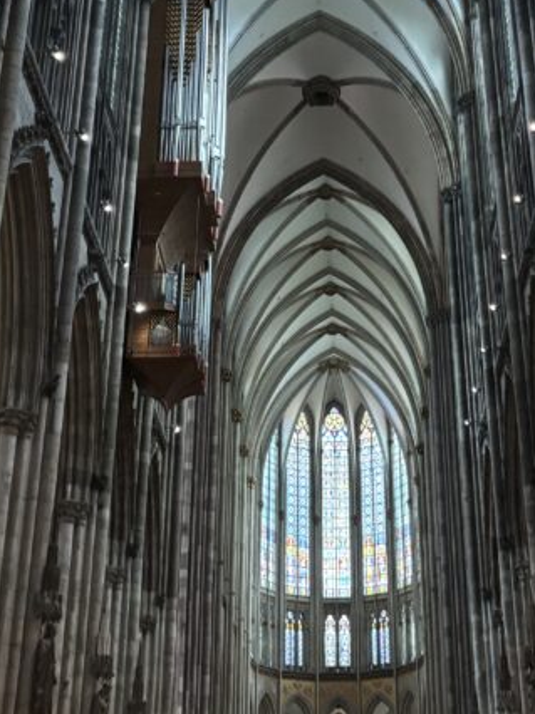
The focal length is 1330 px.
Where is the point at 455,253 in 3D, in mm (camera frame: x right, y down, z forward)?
(4677, -2559, 32952)

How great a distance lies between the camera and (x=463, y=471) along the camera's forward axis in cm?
3279

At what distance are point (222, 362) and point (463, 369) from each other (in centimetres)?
981

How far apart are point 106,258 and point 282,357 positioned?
95.0 ft

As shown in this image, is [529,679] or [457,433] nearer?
[529,679]

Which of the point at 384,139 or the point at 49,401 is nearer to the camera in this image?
the point at 49,401

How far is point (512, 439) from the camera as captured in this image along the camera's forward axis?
2479 centimetres

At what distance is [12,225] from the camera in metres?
18.1

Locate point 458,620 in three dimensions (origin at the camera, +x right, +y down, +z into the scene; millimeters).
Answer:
(5062, 6869, 36148)

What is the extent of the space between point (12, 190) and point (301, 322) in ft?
107

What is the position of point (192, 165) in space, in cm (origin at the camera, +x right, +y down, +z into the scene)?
(-145, -366, 2526)

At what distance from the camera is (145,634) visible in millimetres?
27379

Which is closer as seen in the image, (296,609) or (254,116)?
(254,116)

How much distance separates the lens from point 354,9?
111 feet

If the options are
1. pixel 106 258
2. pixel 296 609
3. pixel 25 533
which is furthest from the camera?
pixel 296 609

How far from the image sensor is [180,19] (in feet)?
88.3

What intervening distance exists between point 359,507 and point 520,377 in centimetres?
3493

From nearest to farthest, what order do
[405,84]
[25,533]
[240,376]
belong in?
[25,533], [405,84], [240,376]

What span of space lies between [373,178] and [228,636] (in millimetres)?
14839

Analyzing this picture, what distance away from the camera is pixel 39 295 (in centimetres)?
1818

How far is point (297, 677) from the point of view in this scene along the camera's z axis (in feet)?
177

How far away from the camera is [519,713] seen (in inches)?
972

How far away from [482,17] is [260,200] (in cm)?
1429
